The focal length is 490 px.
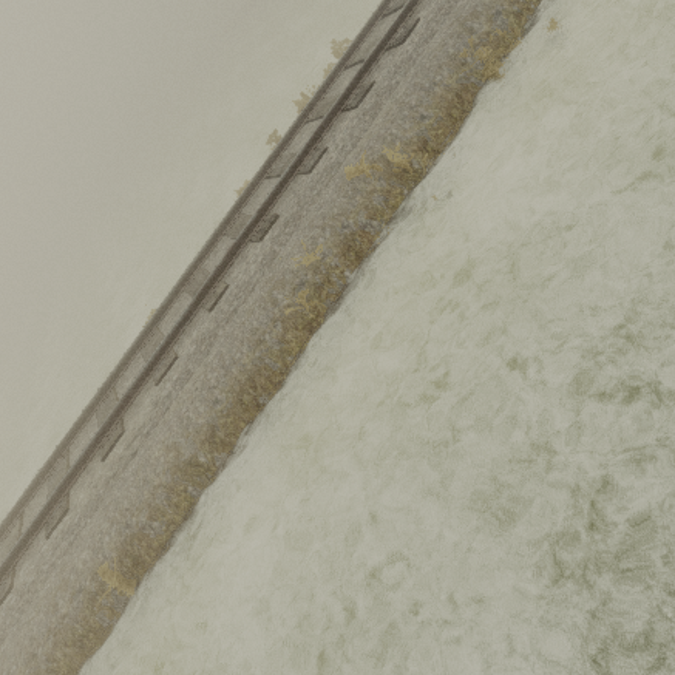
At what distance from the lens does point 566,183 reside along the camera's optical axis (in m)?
5.73

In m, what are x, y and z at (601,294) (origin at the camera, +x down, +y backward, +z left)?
(-0.41, -4.66, -2.41)

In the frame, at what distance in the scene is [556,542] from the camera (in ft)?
12.6

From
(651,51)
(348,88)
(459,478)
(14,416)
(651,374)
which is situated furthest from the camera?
(14,416)

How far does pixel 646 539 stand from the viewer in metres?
3.47

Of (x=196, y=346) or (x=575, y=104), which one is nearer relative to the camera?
(x=575, y=104)

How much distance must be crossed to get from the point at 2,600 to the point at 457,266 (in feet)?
27.2

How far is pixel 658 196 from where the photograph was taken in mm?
4781

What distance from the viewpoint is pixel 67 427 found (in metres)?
15.5

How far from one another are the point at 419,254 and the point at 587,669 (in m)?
4.85

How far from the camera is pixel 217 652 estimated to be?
18.6 feet

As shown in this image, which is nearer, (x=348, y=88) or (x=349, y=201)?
(x=349, y=201)

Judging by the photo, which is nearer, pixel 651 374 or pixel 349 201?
pixel 651 374

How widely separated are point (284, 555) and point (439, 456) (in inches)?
86.6

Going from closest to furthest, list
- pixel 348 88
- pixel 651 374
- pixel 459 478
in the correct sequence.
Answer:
pixel 651 374 < pixel 459 478 < pixel 348 88

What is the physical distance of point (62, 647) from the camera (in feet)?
20.9

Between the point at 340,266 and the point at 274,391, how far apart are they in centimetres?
194

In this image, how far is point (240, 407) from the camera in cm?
665

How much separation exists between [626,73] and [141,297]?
16319 mm

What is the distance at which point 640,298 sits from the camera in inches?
172

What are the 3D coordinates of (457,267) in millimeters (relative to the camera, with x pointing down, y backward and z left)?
(-892, -6270, -1497)

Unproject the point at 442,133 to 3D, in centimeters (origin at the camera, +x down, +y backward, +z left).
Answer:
(-293, -701, -148)

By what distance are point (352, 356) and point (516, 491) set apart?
3003 millimetres
